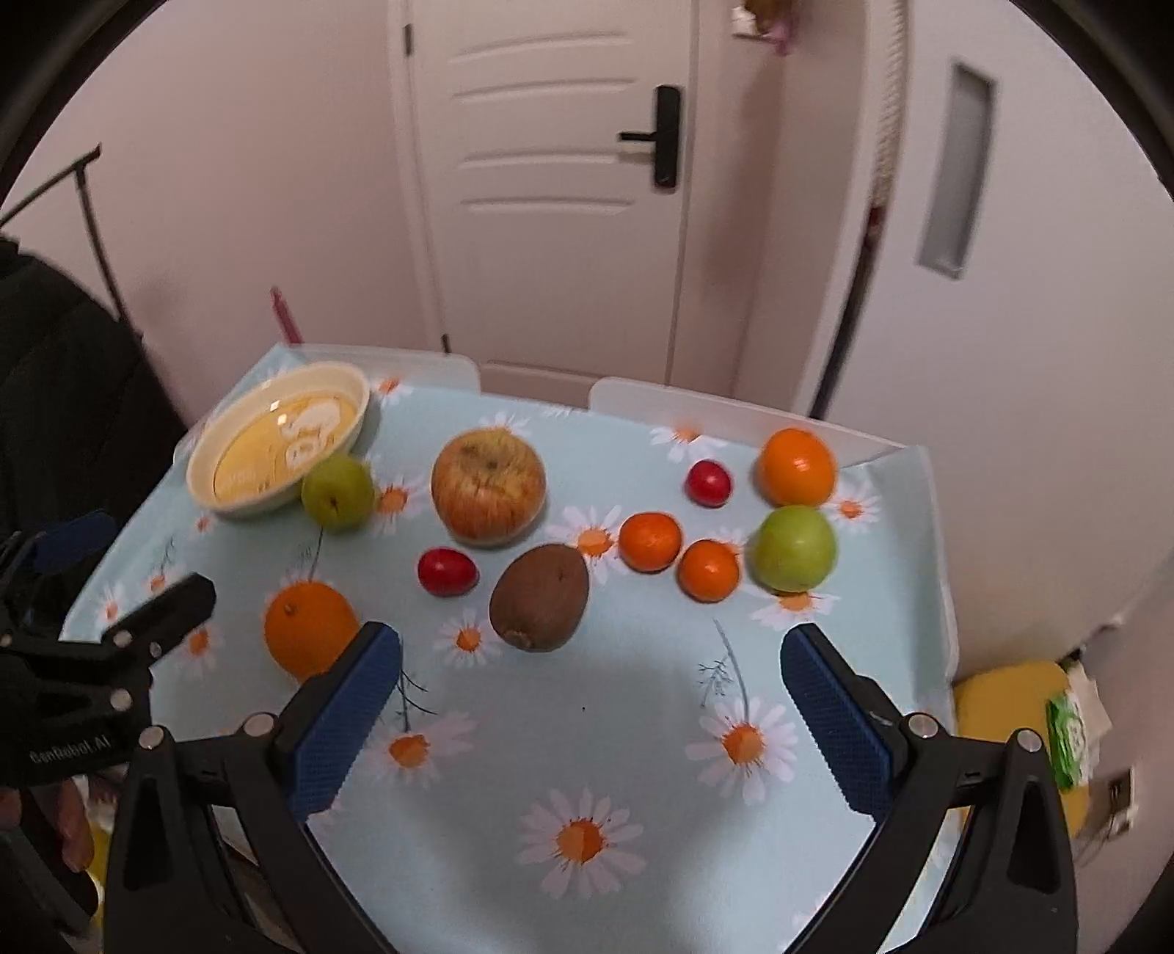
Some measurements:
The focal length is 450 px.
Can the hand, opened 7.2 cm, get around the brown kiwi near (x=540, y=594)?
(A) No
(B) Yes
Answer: B
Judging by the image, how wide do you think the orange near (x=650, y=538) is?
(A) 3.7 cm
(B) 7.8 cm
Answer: A
